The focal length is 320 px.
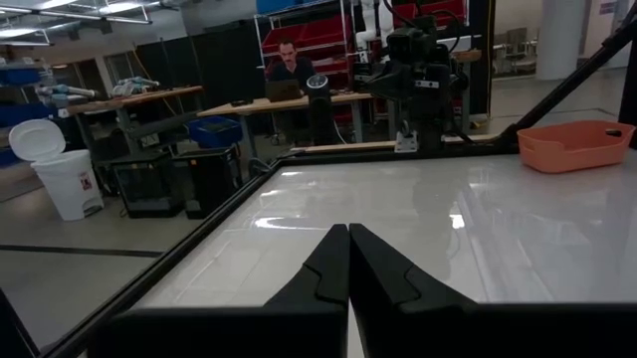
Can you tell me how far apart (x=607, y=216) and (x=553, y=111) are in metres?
0.31

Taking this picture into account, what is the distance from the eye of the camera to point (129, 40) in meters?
4.85

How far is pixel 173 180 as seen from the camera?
2957mm

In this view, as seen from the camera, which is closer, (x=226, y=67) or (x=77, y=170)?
(x=77, y=170)

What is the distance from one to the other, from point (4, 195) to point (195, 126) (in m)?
2.62

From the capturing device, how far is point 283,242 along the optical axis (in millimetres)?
471

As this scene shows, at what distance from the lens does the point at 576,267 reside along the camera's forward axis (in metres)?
0.34

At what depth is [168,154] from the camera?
9.644 feet

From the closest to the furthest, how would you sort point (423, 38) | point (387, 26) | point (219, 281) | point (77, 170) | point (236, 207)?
point (219, 281), point (423, 38), point (236, 207), point (387, 26), point (77, 170)

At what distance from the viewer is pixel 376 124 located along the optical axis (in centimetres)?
355.3

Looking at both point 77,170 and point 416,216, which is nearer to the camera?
point 416,216

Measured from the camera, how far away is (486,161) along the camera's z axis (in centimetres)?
65.9

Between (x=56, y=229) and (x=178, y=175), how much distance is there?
1364mm

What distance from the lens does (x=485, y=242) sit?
40.0 centimetres

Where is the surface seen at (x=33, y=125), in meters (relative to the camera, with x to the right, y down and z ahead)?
(-2.764, -0.541, 3.062)

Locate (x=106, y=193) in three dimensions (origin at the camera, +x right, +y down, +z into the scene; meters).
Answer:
(-2.395, 0.128, 3.559)

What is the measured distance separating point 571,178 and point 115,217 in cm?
348.4
